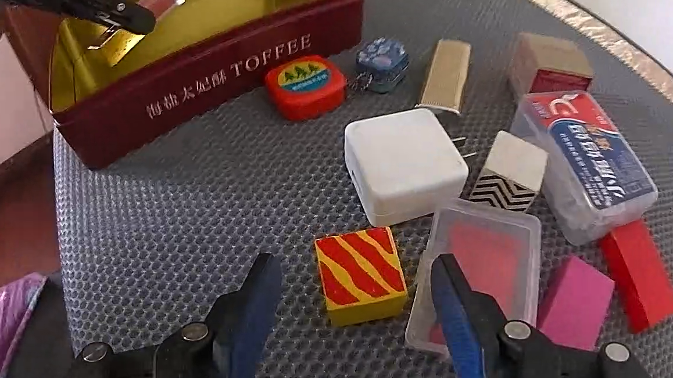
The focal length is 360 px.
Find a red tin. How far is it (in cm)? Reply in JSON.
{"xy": [219, 89], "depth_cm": 23.6}
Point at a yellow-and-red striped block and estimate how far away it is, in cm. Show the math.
Location: (362, 275)
Edge pixels: (321, 284), (402, 269)
Apparent size = √((402 - 321)² + (284 - 269)²) = 82 px
Real size ≈ 3.5 cm
Depth = focal length × real size / apparent size = 360 × 3.5 / 82 = 15.4 cm
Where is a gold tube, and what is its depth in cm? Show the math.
Location: (446, 83)
Edge pixels: (427, 71), (466, 80)
Apparent size = √((466 - 427)² + (80 - 71)²) = 40 px
Real size ≈ 2.8 cm
Depth = focal length × real size / apparent size = 360 × 2.8 / 40 = 25.2 cm
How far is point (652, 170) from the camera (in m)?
0.216
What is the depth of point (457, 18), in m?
0.326
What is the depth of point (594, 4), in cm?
36.8
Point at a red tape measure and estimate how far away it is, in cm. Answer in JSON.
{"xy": [305, 86], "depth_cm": 23.5}
